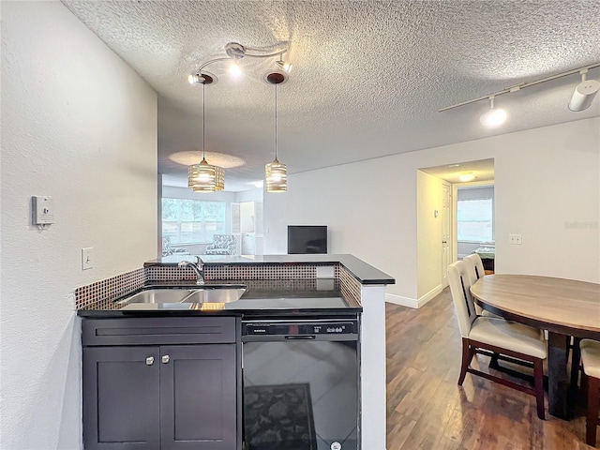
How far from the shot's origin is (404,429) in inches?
69.2

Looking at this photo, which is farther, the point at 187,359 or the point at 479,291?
the point at 479,291

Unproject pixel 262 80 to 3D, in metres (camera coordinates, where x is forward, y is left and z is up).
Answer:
(2.05, 0.28, 1.11)

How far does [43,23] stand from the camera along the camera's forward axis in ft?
4.00

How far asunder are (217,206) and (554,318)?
9515 mm

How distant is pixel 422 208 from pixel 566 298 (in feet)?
7.87

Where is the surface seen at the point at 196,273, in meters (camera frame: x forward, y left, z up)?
(2.13, 0.83, -0.38)

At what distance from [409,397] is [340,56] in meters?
2.53

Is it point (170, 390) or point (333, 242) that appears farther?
point (333, 242)

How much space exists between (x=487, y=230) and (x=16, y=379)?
30.1ft

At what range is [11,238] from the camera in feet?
3.57

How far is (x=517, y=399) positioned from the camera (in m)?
2.04

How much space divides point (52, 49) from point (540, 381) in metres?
3.45

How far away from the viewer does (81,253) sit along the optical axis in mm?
1446

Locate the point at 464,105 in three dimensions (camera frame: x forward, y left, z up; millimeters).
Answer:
(2498, -1540, 1119)

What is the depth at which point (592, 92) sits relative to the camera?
173 centimetres

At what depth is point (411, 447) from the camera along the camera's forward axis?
1619 mm

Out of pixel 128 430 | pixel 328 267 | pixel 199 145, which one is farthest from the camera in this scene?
pixel 199 145

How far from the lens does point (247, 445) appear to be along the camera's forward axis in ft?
4.78

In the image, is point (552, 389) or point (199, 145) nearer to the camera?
point (552, 389)

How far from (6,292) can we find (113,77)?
137 centimetres

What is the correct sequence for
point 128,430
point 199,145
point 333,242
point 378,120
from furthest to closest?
point 333,242 → point 199,145 → point 378,120 → point 128,430

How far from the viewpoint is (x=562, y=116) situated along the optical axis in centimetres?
276
